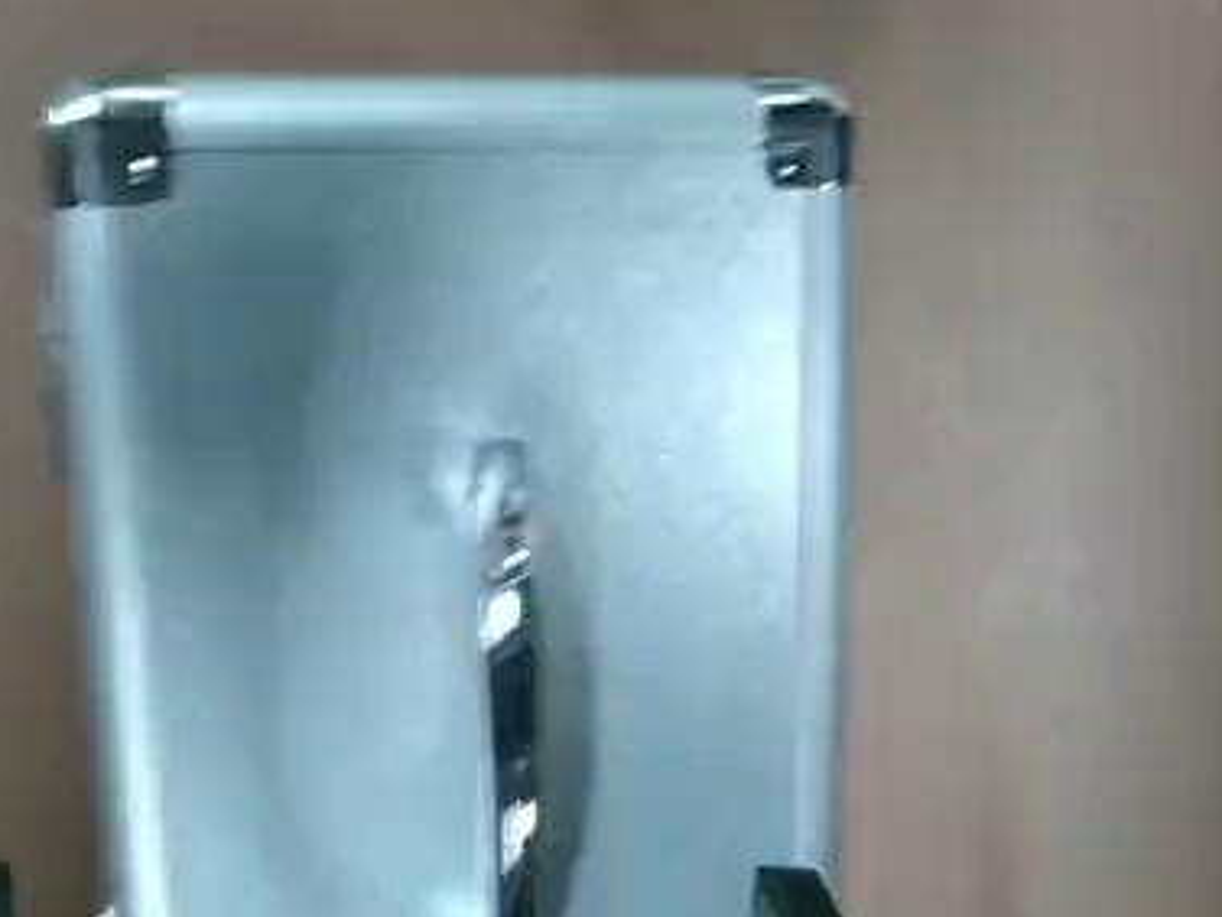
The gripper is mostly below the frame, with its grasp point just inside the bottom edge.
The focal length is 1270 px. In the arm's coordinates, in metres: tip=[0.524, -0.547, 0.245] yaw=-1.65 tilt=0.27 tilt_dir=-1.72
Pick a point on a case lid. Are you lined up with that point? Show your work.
Case lid: at (323, 655)
Going straight down, the gripper lands at: (298, 677)
Error right in the image ≈ 0.005 m
Error up in the image ≈ 0.004 m
Image right, in the arm's axes = (cos(yaw), sin(yaw)) = (cos(-1.65), sin(-1.65)) = (-0.079, -0.997)
Image up, in the arm's axes = (-sin(yaw), cos(yaw)) = (0.997, -0.079)
Move = error right · image right + error up · image up = 0.005 · (-0.079, -0.997) + 0.004 · (0.997, -0.079) = (0.004, -0.005) m
Goal = tip + move = (0.524, -0.547) + (0.004, -0.005) = (0.528, -0.552) m
Length of the move = √(0.004² + (-0.005)²) = 0.006 m
Lined up (within 0.02 m)? 0.006 < 0.02, so yes
